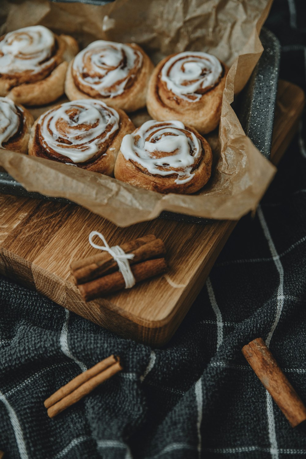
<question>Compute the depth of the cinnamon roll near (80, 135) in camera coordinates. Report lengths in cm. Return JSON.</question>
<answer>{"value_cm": 52.1}</answer>
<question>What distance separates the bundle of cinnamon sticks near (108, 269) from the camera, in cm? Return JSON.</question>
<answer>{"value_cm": 46.0}</answer>
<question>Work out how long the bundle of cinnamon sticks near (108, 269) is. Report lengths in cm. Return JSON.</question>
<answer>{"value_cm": 7.0}</answer>
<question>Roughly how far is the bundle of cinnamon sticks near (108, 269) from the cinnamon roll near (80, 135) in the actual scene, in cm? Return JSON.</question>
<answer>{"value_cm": 12.7}</answer>
